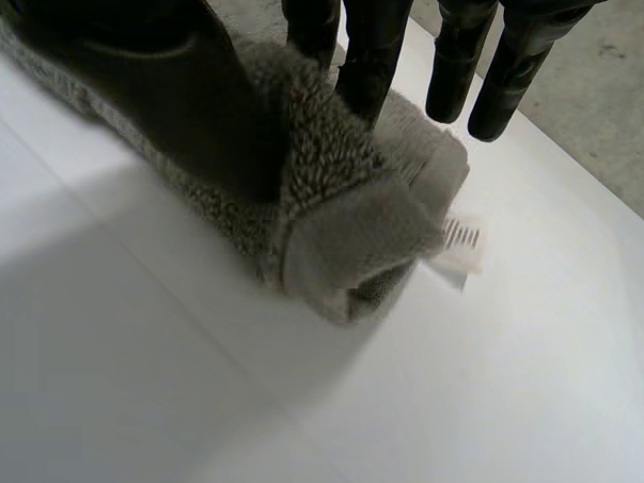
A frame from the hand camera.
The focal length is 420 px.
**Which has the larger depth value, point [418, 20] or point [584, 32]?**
Looks like point [418, 20].

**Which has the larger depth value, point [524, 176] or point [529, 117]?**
Looks like point [529, 117].

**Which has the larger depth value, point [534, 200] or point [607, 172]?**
Looks like point [607, 172].

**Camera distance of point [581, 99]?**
About 0.499 meters.

